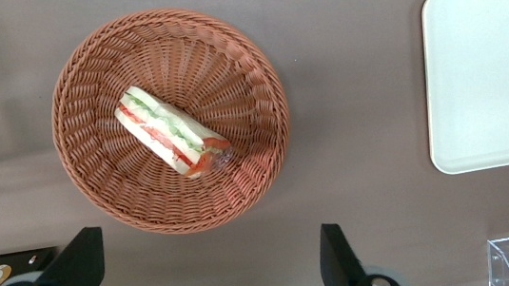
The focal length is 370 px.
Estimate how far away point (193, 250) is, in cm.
56.4
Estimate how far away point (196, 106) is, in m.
0.502
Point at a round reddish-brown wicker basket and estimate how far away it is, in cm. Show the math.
Pixel: (91, 176)
Opposite edges: (51, 121), (288, 121)
Size in pixels = 288 - 51 = 237 px
Physical size ≈ 29.7 cm
Distance = focal length · physical size / size in pixels = 370 · 29.7 / 237 = 46.4 cm
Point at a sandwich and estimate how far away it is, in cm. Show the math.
Pixel: (171, 134)
Opposite edges: (158, 156), (185, 113)
Size in pixels = √((185 - 158)² + (156 - 113)²) = 51 px
Physical size ≈ 5.7 cm
Distance = focal length · physical size / size in pixels = 370 · 5.7 / 51 = 41.4 cm
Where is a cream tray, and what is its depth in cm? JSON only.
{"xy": [480, 82], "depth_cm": 50.6}
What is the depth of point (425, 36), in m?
0.491
